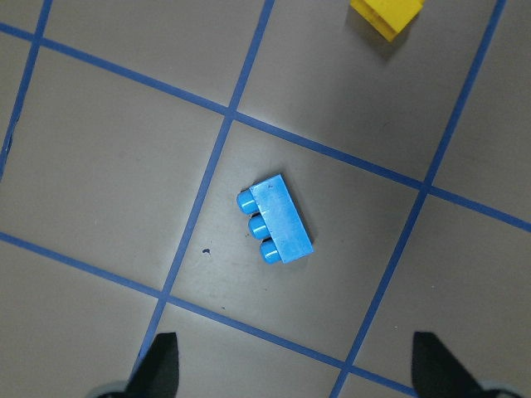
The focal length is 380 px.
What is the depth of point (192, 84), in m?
0.442
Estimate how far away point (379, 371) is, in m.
0.475
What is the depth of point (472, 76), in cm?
43.2
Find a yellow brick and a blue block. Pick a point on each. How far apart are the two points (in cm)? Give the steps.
Yellow brick: pixel (390, 16), depth ≈ 39.7 cm
Blue block: pixel (277, 224), depth ≈ 42.6 cm
Offset across the image ≈ 24.6 cm
Depth offset = 42.6 - 39.7 = 2.9 cm
Straight-line distance = √(offset across the image² + depth offset²) = √(24.6² + 2.9²) = 24.8 cm
